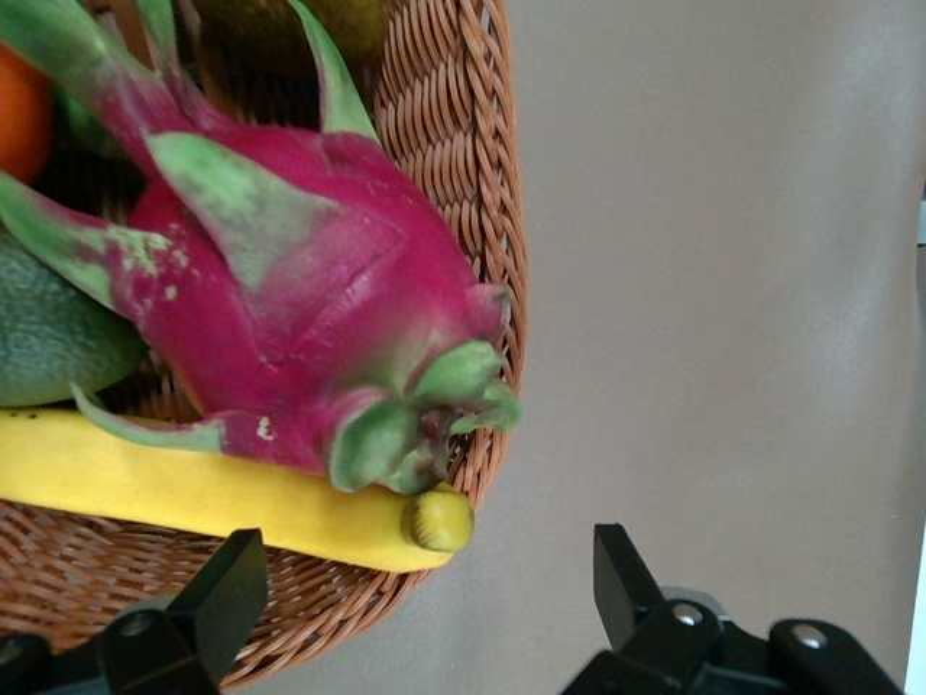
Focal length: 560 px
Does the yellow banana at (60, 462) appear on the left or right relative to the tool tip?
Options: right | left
left
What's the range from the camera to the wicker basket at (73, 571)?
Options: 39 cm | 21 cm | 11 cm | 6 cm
21 cm
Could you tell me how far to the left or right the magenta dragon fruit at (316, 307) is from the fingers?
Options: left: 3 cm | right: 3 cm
left: 3 cm
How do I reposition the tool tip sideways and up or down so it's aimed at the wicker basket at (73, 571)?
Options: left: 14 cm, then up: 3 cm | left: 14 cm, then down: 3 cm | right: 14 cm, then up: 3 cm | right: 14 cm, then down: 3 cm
left: 14 cm, then down: 3 cm
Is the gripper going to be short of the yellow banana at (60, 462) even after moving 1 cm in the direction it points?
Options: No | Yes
Yes
